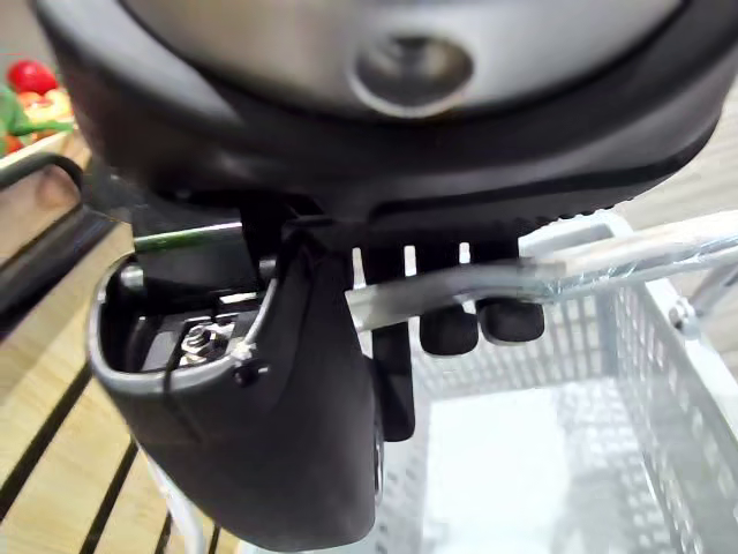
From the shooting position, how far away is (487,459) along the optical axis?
34.7cm

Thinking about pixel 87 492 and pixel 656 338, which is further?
pixel 87 492

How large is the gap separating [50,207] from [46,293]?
84 millimetres

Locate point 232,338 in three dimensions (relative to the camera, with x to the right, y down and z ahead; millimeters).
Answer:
(-22, 8, 52)

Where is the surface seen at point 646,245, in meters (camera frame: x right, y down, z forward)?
(0.080, -0.011, 0.105)

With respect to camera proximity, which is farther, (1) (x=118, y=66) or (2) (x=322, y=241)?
(2) (x=322, y=241)

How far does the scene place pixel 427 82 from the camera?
4.4cm

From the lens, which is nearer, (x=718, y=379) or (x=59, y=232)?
(x=718, y=379)

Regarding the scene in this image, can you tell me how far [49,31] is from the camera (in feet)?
0.12

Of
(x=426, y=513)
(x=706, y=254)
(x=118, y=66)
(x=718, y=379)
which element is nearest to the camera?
(x=118, y=66)

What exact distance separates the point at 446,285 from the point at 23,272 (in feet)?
1.24

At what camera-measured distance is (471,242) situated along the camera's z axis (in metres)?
0.10

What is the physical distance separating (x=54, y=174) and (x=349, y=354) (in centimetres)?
43.0

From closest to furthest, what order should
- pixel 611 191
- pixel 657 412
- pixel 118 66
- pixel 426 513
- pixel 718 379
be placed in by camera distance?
pixel 118 66 < pixel 611 191 < pixel 718 379 < pixel 657 412 < pixel 426 513

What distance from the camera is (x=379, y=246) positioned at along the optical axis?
0.238 ft

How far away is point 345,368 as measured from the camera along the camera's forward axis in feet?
0.24

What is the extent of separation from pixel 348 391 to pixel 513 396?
13.71 inches

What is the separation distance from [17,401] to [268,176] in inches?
14.80

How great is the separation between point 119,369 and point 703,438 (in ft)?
0.84

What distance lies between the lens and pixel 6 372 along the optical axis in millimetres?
273

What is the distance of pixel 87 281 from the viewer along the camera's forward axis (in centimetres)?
36.7

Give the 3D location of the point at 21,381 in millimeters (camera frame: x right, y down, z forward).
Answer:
(-296, 82, 284)

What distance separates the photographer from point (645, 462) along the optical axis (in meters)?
0.28
